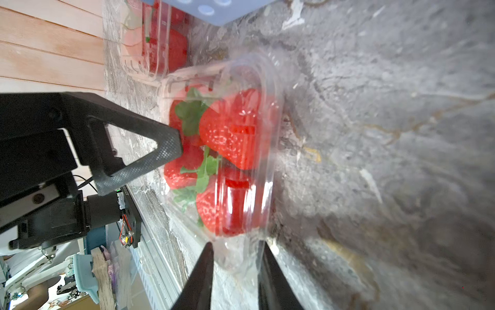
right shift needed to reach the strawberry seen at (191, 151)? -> No
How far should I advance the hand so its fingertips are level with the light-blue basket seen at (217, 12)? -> About 71 mm along the axis.
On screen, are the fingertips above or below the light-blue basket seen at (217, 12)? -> The fingertips appear below the light-blue basket seen at (217, 12) in the 2D image.
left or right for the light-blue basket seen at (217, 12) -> Left.
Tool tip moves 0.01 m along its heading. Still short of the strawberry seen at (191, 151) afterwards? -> Yes
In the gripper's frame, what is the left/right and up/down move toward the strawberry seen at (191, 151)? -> It's 28 mm to the left and 43 mm up.
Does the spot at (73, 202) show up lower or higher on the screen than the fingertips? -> In the photo, the spot at (73, 202) appears higher than the fingertips.
